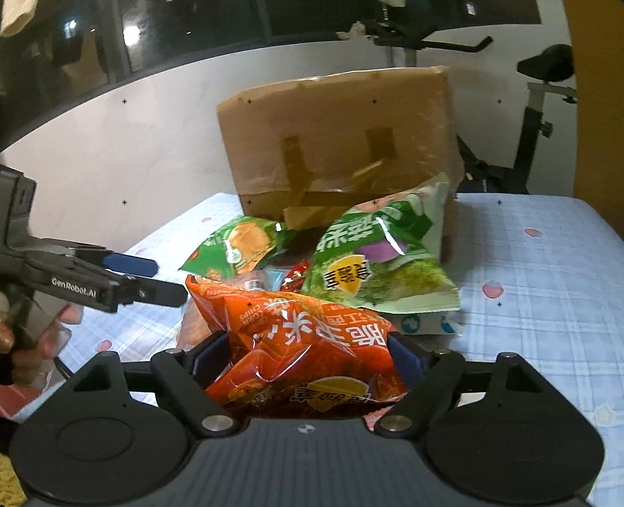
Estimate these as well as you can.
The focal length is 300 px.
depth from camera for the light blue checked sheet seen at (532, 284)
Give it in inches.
10.2 inches
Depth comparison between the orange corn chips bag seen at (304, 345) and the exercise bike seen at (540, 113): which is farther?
the exercise bike
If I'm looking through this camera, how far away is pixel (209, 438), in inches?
2.0 inches
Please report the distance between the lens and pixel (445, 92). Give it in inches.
9.3 inches
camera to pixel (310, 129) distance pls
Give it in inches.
12.5 inches
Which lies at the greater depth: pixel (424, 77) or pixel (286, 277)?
pixel (286, 277)
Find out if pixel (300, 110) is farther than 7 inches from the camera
yep
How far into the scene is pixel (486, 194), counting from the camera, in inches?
19.1 inches
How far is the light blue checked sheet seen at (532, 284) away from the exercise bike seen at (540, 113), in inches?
29.9 inches
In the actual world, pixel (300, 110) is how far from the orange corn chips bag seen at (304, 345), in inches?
11.0 inches
